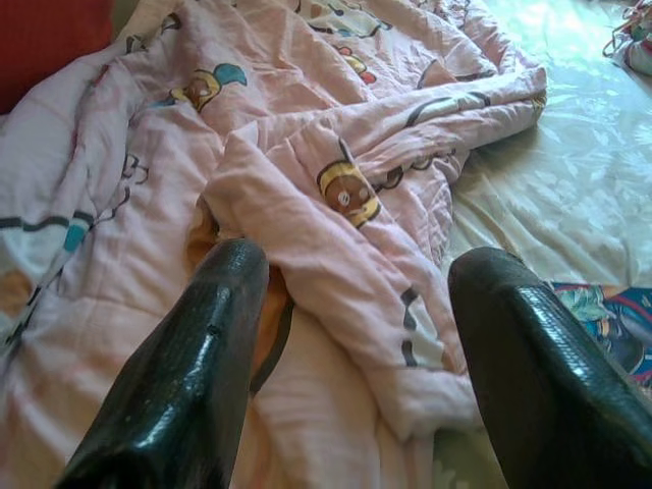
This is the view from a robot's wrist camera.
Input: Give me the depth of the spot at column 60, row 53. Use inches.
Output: 19.2 in
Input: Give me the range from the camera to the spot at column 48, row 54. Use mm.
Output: 465 mm
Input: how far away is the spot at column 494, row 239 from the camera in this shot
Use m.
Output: 0.483 m
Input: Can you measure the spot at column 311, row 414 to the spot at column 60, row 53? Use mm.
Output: 506 mm
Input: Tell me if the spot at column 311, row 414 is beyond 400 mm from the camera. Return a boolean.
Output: false
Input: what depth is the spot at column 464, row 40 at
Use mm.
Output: 773 mm
